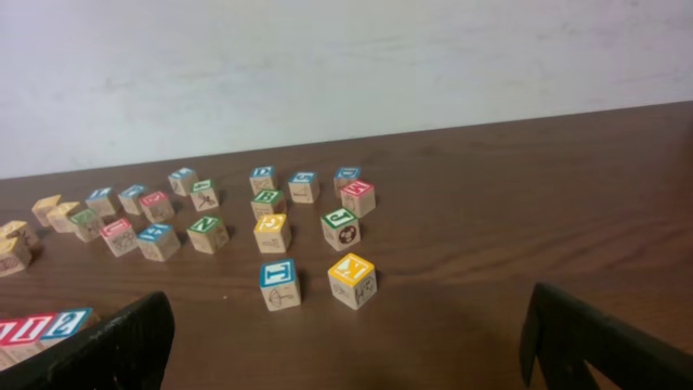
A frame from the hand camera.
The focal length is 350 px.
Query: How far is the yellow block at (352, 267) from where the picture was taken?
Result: about 30.4 cm
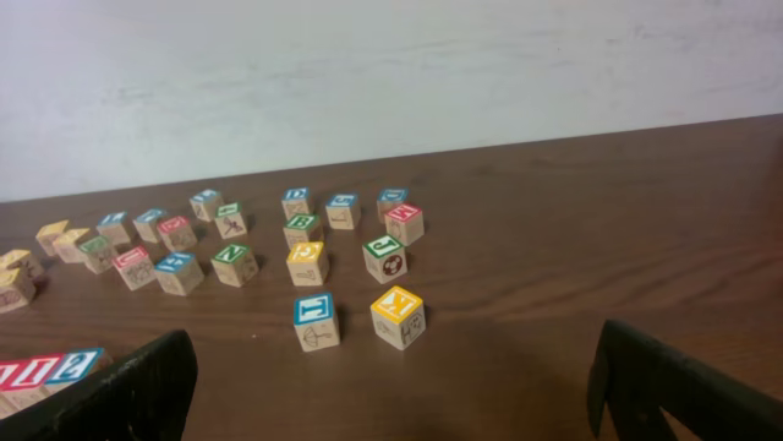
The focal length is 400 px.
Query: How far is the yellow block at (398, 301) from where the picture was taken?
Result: about 30.4 cm
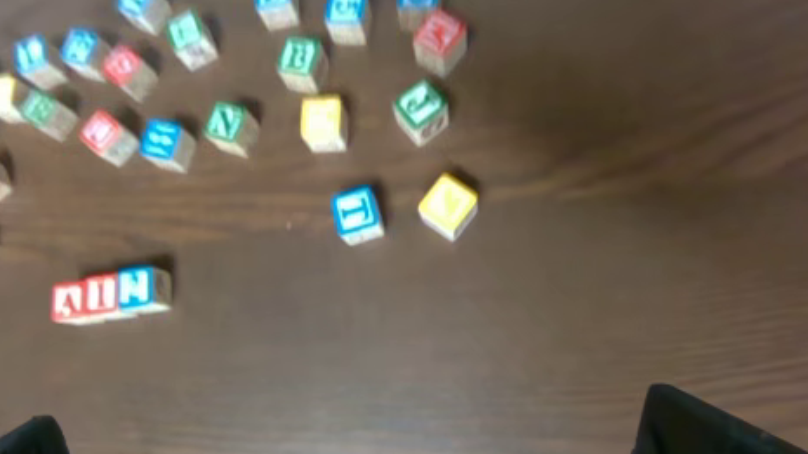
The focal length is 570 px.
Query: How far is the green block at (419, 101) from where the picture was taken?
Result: about 41.2 cm
